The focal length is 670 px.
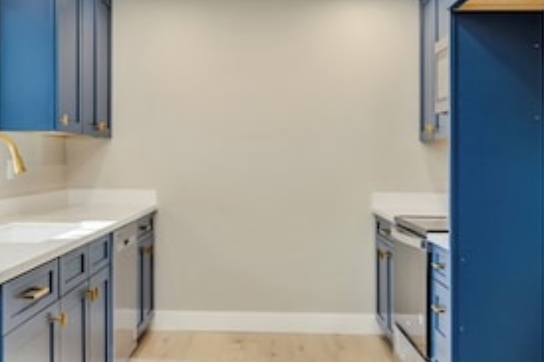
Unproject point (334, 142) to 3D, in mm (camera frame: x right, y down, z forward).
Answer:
(453, -288, 4974)

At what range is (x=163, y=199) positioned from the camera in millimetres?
4966

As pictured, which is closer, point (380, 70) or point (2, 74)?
point (2, 74)

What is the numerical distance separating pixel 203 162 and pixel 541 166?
8.79 ft

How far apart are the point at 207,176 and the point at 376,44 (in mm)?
1568

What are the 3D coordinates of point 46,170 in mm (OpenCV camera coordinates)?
(-1514, -75, 4452)

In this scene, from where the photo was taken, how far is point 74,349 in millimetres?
2865

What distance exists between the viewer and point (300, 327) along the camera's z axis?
497 cm

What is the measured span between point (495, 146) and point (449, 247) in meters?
0.46

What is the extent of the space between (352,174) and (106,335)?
7.33 feet

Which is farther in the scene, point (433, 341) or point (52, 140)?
point (52, 140)

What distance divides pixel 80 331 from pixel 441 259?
164 cm

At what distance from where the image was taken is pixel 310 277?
4.99 metres

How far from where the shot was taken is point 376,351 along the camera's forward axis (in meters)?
4.53

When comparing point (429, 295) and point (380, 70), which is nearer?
point (429, 295)

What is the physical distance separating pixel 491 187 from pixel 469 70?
1.62ft

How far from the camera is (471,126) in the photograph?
282 centimetres

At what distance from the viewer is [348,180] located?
196 inches

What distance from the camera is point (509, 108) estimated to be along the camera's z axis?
112 inches

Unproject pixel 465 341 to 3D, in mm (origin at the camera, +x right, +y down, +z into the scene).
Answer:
(792, 655, 2840)

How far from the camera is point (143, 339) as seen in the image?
15.4ft
